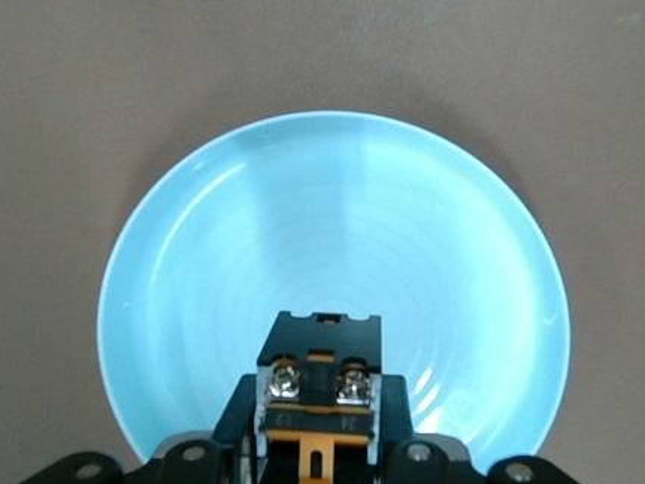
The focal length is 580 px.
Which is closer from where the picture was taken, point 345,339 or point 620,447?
point 345,339

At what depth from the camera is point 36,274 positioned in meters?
0.25

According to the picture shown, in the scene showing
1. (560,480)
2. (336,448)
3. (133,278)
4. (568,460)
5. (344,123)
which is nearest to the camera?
(560,480)

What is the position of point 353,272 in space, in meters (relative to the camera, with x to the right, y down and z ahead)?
(0.013, 0.012, 0.240)

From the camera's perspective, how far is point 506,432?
24.2 centimetres

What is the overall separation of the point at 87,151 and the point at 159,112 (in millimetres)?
34

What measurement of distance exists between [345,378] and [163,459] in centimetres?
4.3

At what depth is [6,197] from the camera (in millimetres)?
245

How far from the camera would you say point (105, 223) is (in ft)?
0.80

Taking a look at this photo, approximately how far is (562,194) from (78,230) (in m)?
0.20

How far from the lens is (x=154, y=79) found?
0.23 metres

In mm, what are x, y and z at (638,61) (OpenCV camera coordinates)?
(124, -71, 216)

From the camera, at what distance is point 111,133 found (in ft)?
0.78

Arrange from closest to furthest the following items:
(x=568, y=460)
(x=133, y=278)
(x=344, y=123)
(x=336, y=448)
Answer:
(x=336, y=448) → (x=344, y=123) → (x=133, y=278) → (x=568, y=460)

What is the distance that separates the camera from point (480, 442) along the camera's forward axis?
24.7cm

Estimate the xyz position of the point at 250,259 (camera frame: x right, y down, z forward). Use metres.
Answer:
(-0.029, 0.007, 0.242)

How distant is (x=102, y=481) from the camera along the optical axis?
4.44 inches

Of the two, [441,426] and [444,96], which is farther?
[441,426]

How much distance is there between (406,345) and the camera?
245 mm

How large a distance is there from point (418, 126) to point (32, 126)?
15.6cm

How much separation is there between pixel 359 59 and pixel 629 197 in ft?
0.41

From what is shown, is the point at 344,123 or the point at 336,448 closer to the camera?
the point at 336,448
